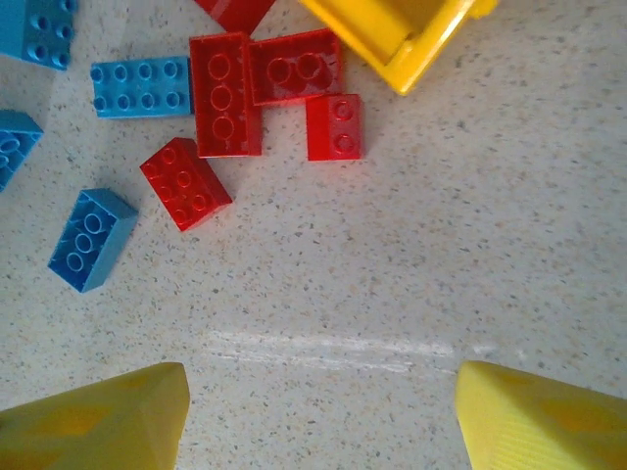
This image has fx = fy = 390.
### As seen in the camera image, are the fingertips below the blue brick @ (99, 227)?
yes

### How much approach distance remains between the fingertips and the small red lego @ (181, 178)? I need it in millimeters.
148 millimeters

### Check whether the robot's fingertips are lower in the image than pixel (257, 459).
no

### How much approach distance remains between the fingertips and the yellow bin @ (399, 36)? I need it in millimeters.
117 millimeters

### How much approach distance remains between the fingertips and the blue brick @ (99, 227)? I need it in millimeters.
158 millimeters

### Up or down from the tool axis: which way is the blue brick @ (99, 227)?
down

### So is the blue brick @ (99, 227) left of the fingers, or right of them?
left

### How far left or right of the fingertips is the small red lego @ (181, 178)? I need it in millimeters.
80 millimeters left

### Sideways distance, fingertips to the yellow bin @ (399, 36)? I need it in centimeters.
3.4 centimeters right

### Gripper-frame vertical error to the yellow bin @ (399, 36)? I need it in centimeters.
7.8 centimeters up

